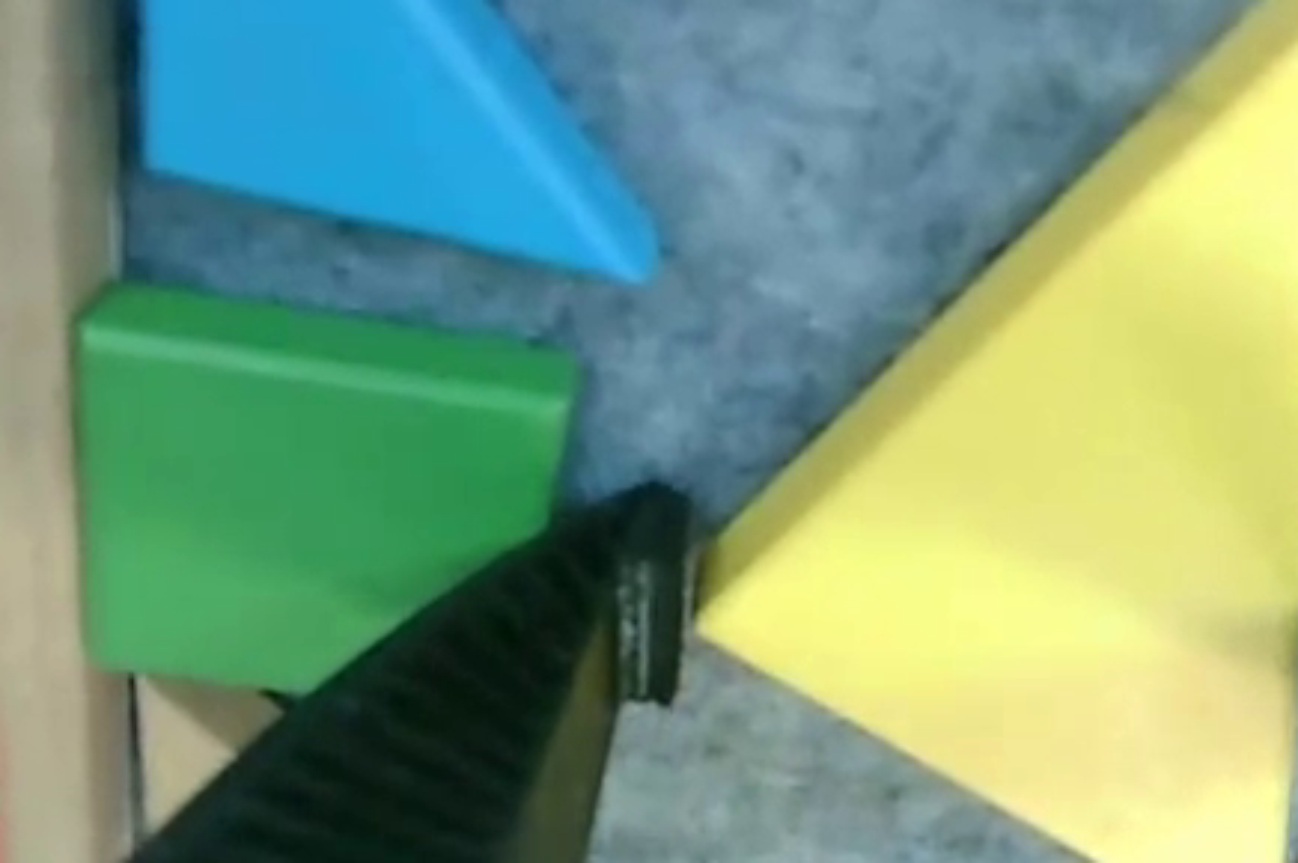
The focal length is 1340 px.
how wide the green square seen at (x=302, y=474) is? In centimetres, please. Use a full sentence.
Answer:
For the green square seen at (x=302, y=474), the width is 3.4 centimetres.
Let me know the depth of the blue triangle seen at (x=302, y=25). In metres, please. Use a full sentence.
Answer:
Looking through the camera, the blue triangle seen at (x=302, y=25) is about 0.083 metres away.
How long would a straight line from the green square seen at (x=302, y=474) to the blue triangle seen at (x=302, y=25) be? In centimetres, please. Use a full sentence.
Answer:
The distance from the green square seen at (x=302, y=474) to the blue triangle seen at (x=302, y=25) is 3.7 centimetres.
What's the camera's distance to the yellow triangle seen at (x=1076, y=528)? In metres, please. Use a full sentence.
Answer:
The yellow triangle seen at (x=1076, y=528) has a depth from the camera of 0.100 metres.
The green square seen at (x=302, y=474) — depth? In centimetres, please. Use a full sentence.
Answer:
The green square seen at (x=302, y=474) lies at roughly 10.2 centimetres from the camera.
